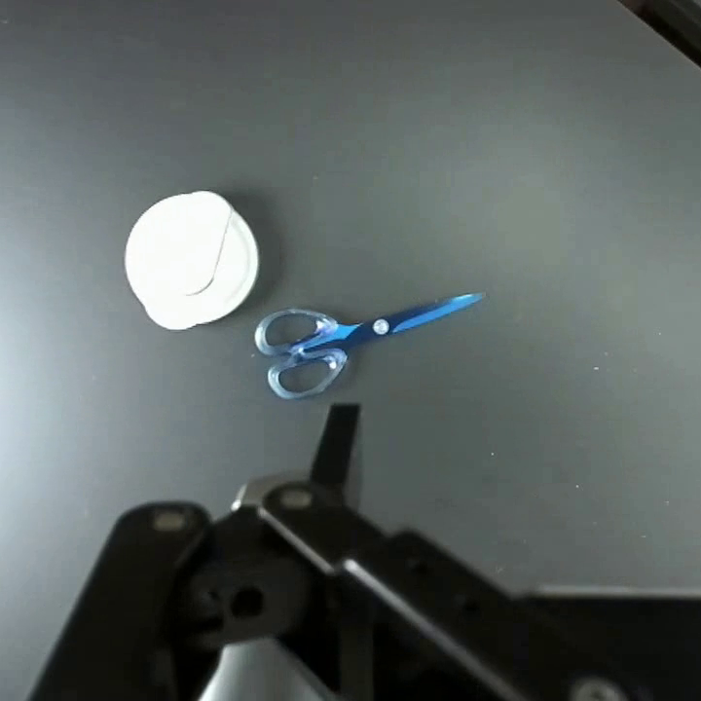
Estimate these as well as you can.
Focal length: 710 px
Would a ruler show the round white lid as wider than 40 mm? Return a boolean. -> true
